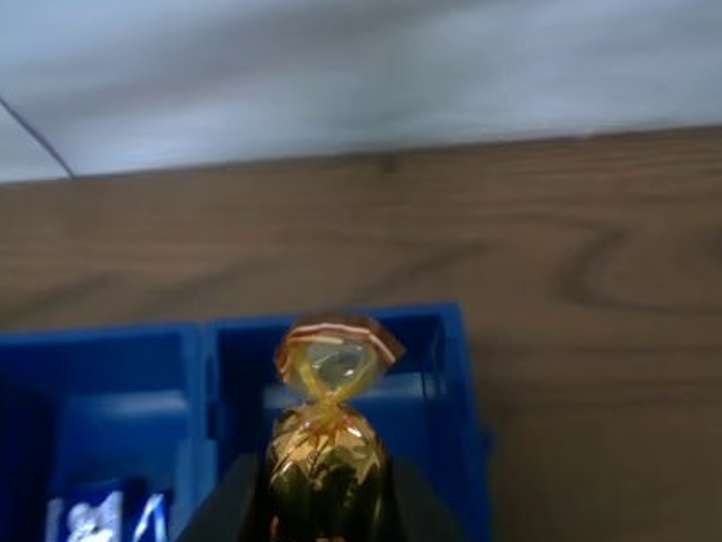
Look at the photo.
Give me the range from the camera to the point at (218, 327).
A) 157 mm B) 225 mm C) 321 mm D) 110 mm
B)
Say which is nearer to the lens: the point at (195, 385) or the point at (327, 475).
A) the point at (195, 385) B) the point at (327, 475)
B)
Compute the depth of the point at (562, 446) in camera coordinates.
A) 185 mm B) 282 mm C) 428 mm
B)
Tell me how far into the scene the point at (346, 494) sits, measured from the camera.
A) 80 mm B) 19 mm C) 39 mm
A)
How far away does the point at (77, 114) sit from the point where this was shot?
A) 295 mm B) 454 mm C) 698 mm
A)
If I'm looking through this camera, how far away is the point at (147, 427)?
A) 280 mm B) 970 mm C) 521 mm
A)
